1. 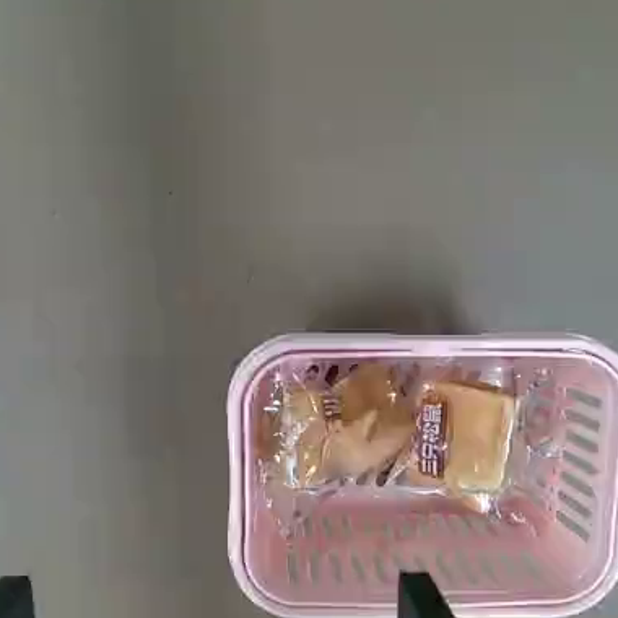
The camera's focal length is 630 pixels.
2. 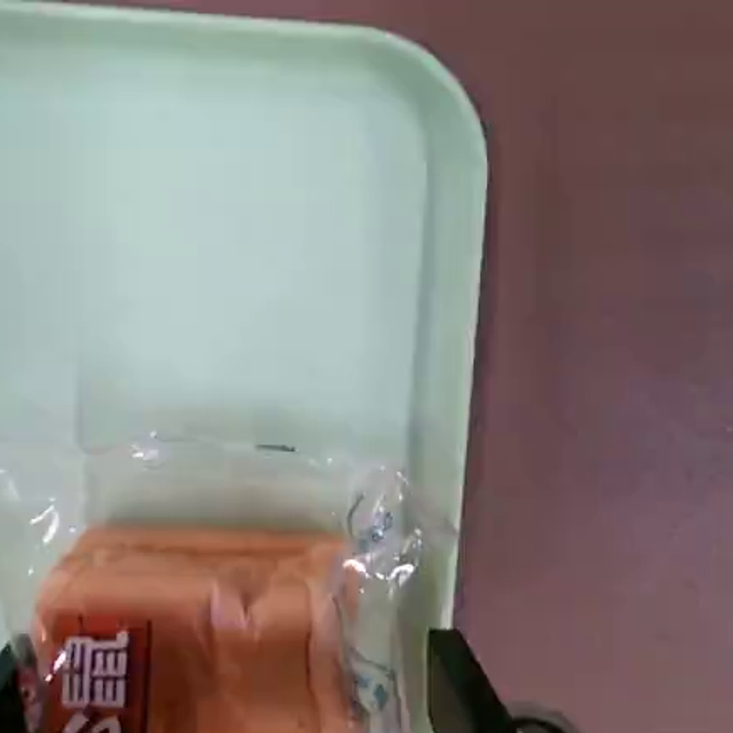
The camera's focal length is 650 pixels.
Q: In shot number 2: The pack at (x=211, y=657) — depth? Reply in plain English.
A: From where the picture was taken, the pack at (x=211, y=657) is about 13 centimetres away.
